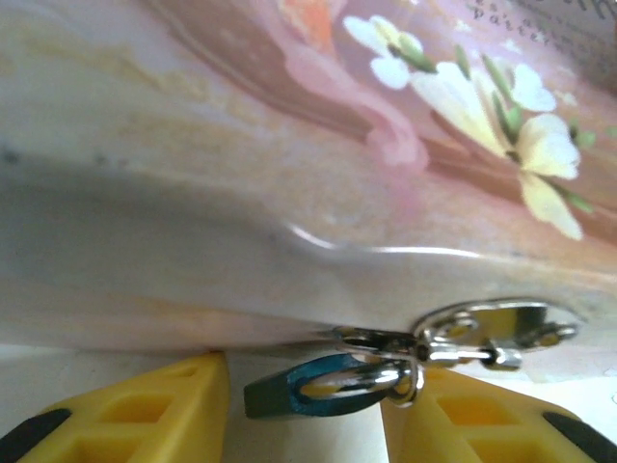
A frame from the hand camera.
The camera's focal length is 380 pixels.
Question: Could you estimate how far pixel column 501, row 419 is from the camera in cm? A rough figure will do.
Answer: Around 7 cm

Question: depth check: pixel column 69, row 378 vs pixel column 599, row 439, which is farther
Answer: Pixel column 69, row 378

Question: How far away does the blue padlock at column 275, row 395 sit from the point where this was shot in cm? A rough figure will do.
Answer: Around 8 cm

